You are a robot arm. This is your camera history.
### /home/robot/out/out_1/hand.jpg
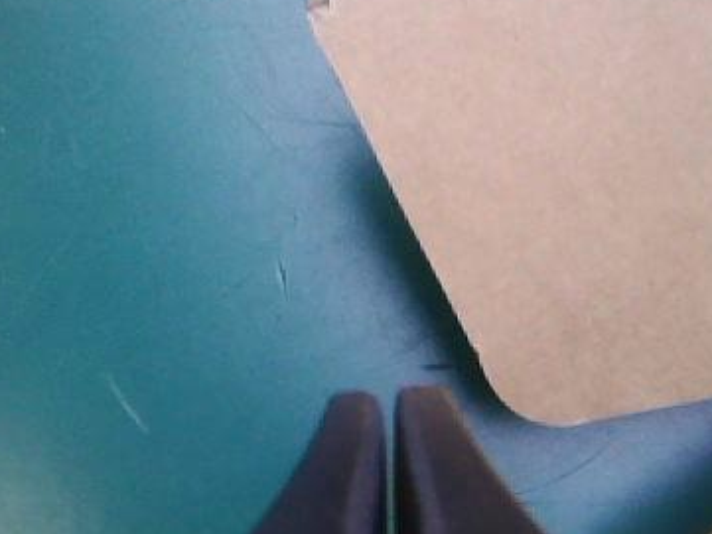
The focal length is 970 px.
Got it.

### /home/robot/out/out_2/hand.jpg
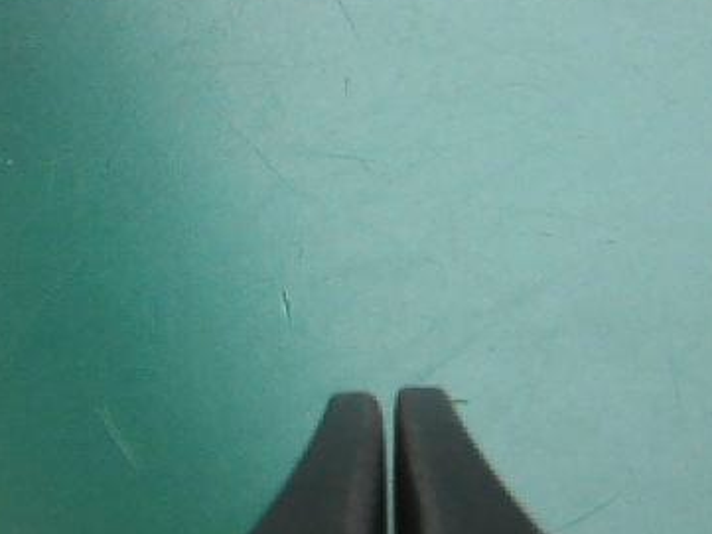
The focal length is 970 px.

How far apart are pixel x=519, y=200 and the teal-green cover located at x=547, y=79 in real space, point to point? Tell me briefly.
Roughly 1.6 inches in a straight line.
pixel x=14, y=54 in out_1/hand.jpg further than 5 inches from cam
yes
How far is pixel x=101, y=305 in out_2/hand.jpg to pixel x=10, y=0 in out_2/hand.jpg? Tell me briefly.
roughly 4.1 inches
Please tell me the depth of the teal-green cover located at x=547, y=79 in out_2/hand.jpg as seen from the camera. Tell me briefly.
About 11.4 inches.
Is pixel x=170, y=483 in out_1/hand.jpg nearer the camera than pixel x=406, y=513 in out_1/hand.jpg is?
no
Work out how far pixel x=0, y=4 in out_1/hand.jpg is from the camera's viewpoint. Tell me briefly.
11.5 inches.
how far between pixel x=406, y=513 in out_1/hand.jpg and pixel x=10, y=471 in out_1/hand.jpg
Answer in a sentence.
My estimate is 7.8 inches.
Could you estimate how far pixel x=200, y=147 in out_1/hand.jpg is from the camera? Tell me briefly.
Looks like 11.1 inches.
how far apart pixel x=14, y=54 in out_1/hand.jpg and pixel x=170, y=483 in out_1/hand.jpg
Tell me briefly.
Roughly 5.2 inches in a straight line.
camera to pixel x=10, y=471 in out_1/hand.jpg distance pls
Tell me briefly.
Approximately 10.6 inches.
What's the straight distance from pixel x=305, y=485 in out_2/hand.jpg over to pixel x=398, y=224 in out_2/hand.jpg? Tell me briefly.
roughly 7.3 inches
